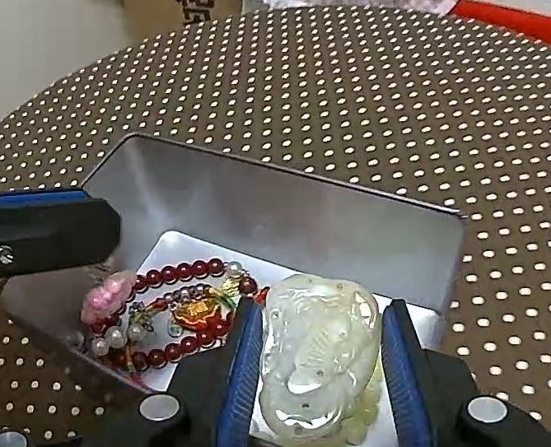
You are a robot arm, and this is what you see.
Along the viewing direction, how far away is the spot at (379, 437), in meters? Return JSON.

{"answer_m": 0.179}

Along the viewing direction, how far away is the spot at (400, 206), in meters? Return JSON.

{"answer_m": 0.171}

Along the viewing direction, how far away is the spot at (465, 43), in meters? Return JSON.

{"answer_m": 0.352}

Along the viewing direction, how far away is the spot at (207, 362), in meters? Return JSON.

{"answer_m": 0.097}

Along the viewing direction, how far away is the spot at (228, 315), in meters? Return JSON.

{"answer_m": 0.217}

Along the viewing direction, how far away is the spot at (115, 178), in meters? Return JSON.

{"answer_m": 0.209}

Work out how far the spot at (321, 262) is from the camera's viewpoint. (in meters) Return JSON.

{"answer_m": 0.219}

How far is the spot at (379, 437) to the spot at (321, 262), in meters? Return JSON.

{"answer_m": 0.079}

